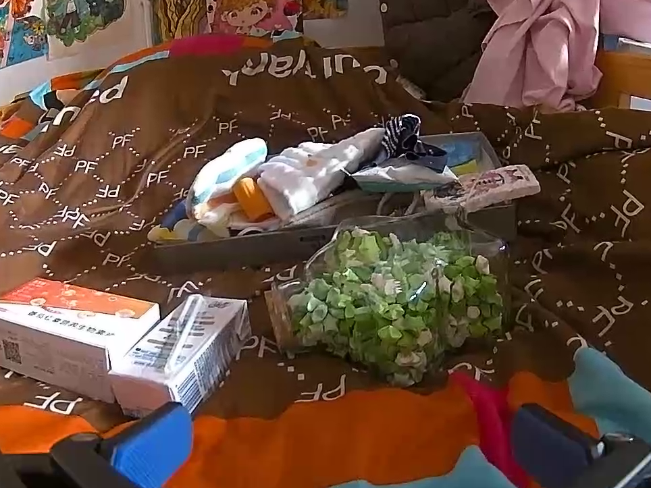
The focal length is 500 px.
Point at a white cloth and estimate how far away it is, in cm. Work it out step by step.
Position in the image: (305, 175)
Endpoints: (266, 197), (381, 128)
Span in the image = sqrt((381 - 266)**2 + (197 - 128)**2) = 134 px
True span ~ 12.6 cm
Depth = focal length * true span / span in the image = 500 * 12.6 / 134 = 47.0 cm
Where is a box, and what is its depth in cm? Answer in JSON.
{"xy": [58, 333], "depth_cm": 29.9}
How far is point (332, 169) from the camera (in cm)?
43.2
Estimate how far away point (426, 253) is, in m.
0.363
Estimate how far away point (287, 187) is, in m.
0.436
